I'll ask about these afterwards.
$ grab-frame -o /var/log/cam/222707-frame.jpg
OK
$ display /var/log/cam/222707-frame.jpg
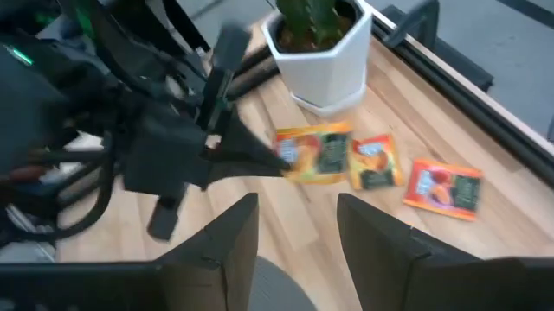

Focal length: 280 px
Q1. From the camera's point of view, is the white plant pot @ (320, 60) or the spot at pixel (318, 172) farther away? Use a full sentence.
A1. Measured from the camera, the farther of the spot at pixel (318, 172) and the white plant pot @ (320, 60) is the white plant pot @ (320, 60).

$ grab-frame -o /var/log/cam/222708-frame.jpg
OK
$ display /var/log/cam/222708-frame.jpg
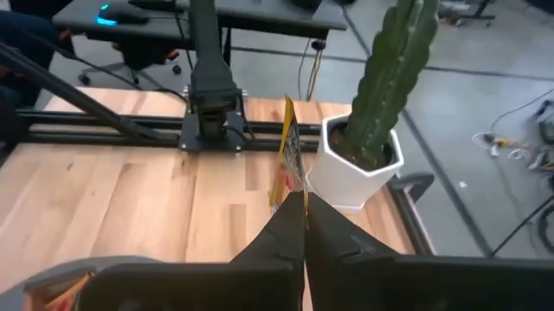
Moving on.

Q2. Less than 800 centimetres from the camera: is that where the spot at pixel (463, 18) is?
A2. yes

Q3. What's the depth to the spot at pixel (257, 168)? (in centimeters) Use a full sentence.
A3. The spot at pixel (257, 168) has a depth from the camera of 56.6 centimetres.

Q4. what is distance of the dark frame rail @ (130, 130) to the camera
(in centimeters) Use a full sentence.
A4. Measured from the camera, the dark frame rail @ (130, 130) is 52.5 centimetres away.

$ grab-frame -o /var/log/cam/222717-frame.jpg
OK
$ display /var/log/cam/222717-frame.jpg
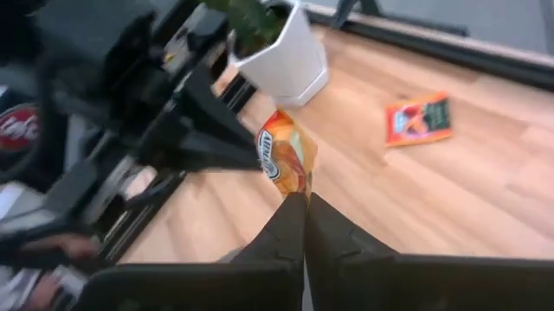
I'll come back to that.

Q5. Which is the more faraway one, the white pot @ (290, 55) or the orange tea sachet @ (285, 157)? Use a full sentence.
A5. Given the white pot @ (290, 55) and the orange tea sachet @ (285, 157), the farther one from the lens is the white pot.

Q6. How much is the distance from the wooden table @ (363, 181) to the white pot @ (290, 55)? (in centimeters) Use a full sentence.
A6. A straight line from the wooden table @ (363, 181) to the white pot @ (290, 55) would be 21.1 centimetres long.

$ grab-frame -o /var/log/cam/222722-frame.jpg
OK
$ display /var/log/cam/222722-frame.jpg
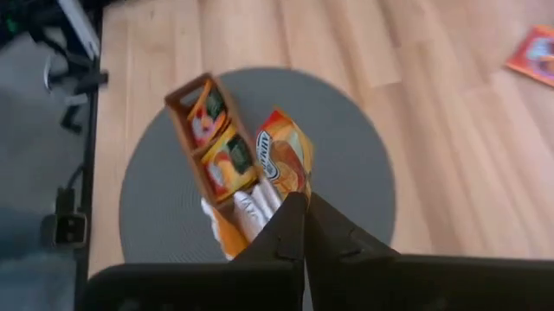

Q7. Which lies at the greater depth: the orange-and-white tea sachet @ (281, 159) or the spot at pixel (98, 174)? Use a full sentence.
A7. Of the orange-and-white tea sachet @ (281, 159) and the spot at pixel (98, 174), the camera is farther from the spot at pixel (98, 174).

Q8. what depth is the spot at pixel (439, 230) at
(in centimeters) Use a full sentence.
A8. In camera coordinates, the spot at pixel (439, 230) has a depth of 30.4 centimetres.

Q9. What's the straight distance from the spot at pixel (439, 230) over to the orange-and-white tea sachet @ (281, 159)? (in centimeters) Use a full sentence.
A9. Going straight from the spot at pixel (439, 230) to the orange-and-white tea sachet @ (281, 159) covers 26.2 centimetres.

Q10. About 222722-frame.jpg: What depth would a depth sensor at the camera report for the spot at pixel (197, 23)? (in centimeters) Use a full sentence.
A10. The depth of the spot at pixel (197, 23) is 47.0 centimetres.

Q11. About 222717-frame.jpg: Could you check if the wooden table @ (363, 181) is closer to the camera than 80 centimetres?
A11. yes

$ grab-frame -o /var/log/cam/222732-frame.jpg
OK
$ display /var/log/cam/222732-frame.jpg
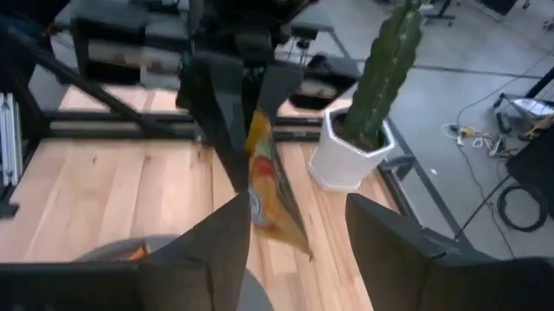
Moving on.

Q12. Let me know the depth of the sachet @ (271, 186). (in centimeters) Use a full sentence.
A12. The sachet @ (271, 186) has a depth from the camera of 14.1 centimetres.

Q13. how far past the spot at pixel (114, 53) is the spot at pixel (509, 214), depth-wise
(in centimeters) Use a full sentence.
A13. Subtracting the depth of the spot at pixel (114, 53) from that of the spot at pixel (509, 214) gives 160.5 centimetres.

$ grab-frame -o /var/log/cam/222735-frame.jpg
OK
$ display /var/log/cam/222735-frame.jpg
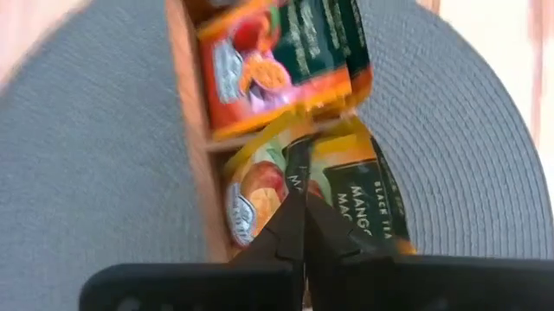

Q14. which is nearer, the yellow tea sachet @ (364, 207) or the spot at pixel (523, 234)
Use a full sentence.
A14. Weighing the yellow tea sachet @ (364, 207) against the spot at pixel (523, 234) for camera distance, the nearer is the yellow tea sachet @ (364, 207).

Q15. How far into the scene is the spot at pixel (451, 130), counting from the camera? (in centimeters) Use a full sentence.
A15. Looking through the camera, the spot at pixel (451, 130) is about 18.8 centimetres away.

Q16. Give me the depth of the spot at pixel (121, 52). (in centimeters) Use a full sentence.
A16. From the viewpoint of this photo, the spot at pixel (121, 52) is 17.3 centimetres away.

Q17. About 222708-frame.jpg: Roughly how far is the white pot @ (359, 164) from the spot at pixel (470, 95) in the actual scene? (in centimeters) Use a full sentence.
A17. The actual distance between the white pot @ (359, 164) and the spot at pixel (470, 95) is close to 282.8 centimetres.

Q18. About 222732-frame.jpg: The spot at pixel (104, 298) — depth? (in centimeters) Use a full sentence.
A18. From where the picture was taken, the spot at pixel (104, 298) is about 3.6 centimetres away.

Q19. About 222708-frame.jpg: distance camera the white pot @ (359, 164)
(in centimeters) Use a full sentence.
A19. Relative to the camera, the white pot @ (359, 164) sits at a depth of 44.5 centimetres.

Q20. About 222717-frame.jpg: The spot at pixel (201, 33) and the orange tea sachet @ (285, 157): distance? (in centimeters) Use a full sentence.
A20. Measured in 3D, the distance from the spot at pixel (201, 33) to the orange tea sachet @ (285, 157) is 13.8 centimetres.

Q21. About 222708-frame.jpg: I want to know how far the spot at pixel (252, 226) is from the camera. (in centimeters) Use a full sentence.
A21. Relative to the camera, the spot at pixel (252, 226) sits at a depth of 47.9 centimetres.

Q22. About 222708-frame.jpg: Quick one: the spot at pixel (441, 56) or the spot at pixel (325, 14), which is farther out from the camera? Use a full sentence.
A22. For the spot at pixel (325, 14) versus the spot at pixel (441, 56), the deeper object is the spot at pixel (441, 56).

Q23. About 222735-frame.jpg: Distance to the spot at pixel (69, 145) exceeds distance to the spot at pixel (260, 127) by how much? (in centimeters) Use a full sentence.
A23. The spot at pixel (69, 145) sits deeper in the scene than the spot at pixel (260, 127), by 3.4 centimetres.

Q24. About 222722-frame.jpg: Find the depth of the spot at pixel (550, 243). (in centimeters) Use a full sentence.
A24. Along the camera's viewing axis, the spot at pixel (550, 243) is 27.8 centimetres out.

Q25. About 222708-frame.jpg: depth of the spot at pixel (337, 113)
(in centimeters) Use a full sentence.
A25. In camera coordinates, the spot at pixel (337, 113) has a depth of 72.1 centimetres.

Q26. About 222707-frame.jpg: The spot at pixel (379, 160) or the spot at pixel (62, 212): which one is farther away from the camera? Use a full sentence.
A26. Of the spot at pixel (379, 160) and the spot at pixel (62, 212), the more remote from the camera is the spot at pixel (62, 212).

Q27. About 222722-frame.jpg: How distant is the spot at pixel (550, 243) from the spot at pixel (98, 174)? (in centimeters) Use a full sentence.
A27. The distance separating the spot at pixel (98, 174) and the spot at pixel (550, 243) is roughly 57.2 centimetres.

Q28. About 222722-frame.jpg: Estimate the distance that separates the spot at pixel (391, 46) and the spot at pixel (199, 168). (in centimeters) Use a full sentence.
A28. From the spot at pixel (391, 46) to the spot at pixel (199, 168) it is 30.1 centimetres.

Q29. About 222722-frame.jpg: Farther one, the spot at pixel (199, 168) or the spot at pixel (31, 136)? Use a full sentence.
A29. Looking at the spot at pixel (199, 168) and the spot at pixel (31, 136), the one further back is the spot at pixel (31, 136).

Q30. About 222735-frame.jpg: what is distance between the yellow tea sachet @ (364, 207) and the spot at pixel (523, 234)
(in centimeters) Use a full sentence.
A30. The segment joining the yellow tea sachet @ (364, 207) and the spot at pixel (523, 234) has a length of 15.7 centimetres.

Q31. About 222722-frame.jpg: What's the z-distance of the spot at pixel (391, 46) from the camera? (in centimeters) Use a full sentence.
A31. From where the picture was taken, the spot at pixel (391, 46) is about 37.7 centimetres away.

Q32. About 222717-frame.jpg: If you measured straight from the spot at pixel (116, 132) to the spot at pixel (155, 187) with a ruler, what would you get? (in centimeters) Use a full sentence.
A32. The Euclidean distance from the spot at pixel (116, 132) to the spot at pixel (155, 187) measures 48.2 centimetres.

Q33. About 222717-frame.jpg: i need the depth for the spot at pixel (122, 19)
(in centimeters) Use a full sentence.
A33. The depth of the spot at pixel (122, 19) is 14.9 centimetres.

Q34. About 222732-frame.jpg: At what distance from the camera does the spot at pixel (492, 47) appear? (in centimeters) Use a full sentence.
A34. The distance from the camera to the spot at pixel (492, 47) is 400.2 centimetres.

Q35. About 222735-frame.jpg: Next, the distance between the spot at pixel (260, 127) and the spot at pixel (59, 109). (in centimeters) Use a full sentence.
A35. In the real scene, the spot at pixel (260, 127) and the spot at pixel (59, 109) are separated by 12.9 centimetres, point to point.

